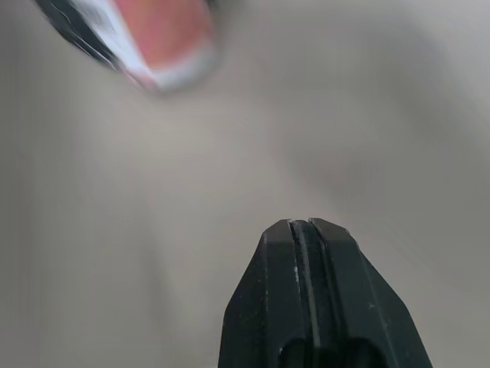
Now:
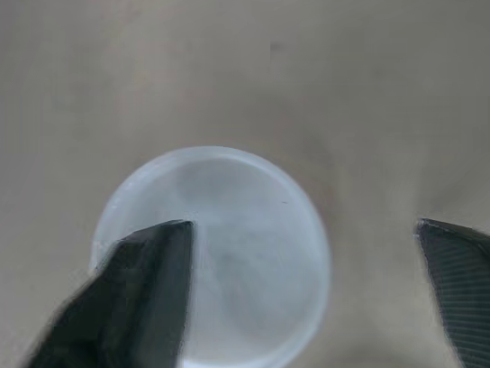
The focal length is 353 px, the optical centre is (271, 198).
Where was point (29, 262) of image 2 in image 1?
out of view
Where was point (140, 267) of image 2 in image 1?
on the gripper
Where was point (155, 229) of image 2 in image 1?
on the gripper
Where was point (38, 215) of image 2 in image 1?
out of view
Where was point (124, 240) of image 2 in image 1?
on the gripper
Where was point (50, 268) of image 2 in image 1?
out of view
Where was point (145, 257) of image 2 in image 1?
on the gripper
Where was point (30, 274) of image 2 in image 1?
out of view
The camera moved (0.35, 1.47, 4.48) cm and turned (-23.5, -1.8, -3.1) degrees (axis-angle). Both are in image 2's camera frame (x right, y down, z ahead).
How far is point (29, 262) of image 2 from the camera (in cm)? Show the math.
In image 1: out of view, so can't triangulate
Estimated depth ~ 11.0 cm
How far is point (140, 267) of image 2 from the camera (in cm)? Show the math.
In image 1: it moves with the camera, so can't triangulate
Estimated depth ~ 6.7 cm
